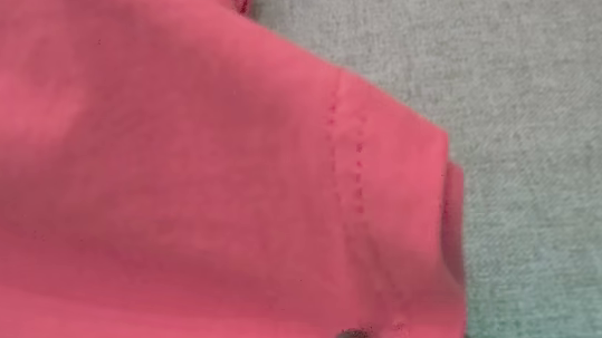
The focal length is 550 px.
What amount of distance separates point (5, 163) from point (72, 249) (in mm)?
19

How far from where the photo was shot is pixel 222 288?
104 millimetres

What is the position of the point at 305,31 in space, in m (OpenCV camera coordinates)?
(0.002, -0.036, 0.161)

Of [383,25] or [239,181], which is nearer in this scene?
[239,181]

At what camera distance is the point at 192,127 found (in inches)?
4.10

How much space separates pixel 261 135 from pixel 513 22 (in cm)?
8.5

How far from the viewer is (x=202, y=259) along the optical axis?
104 millimetres

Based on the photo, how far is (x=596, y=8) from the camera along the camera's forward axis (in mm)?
146

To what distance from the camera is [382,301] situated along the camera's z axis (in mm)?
91

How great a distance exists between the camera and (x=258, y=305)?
0.102 meters

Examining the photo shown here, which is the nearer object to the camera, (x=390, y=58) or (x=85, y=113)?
(x=85, y=113)

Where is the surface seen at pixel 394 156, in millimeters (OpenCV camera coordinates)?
(15, -2, 91)

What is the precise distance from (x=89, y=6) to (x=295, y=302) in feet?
0.204

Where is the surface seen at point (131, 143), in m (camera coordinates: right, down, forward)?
(-0.030, -0.004, 0.107)

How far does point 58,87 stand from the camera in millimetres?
111

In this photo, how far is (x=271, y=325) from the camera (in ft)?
0.333

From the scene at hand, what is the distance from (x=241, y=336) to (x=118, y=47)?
5.5 centimetres

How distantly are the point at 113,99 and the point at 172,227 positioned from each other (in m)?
0.024

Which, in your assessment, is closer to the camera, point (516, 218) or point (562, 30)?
point (516, 218)

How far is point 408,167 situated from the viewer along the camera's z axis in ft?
0.294

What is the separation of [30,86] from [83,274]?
3.6cm
